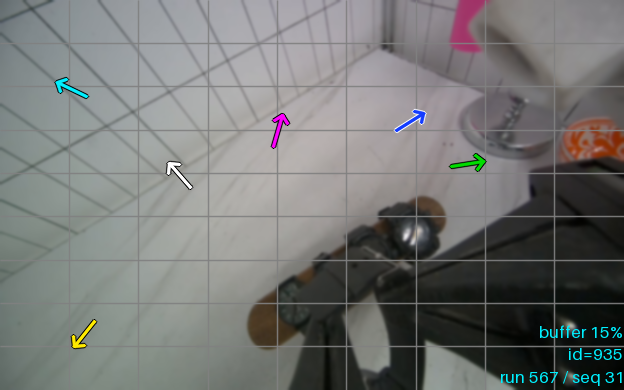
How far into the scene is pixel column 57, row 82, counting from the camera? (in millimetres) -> About 399 millimeters.
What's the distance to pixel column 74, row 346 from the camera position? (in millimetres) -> About 304 millimeters.
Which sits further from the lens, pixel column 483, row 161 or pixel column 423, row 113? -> Pixel column 423, row 113.
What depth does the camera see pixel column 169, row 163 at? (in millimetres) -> About 448 millimeters.
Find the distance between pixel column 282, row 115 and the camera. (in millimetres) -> About 489 millimeters.
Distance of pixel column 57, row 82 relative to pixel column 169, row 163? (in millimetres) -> About 203 millimeters.
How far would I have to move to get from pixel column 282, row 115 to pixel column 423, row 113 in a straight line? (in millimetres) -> About 300 millimeters.
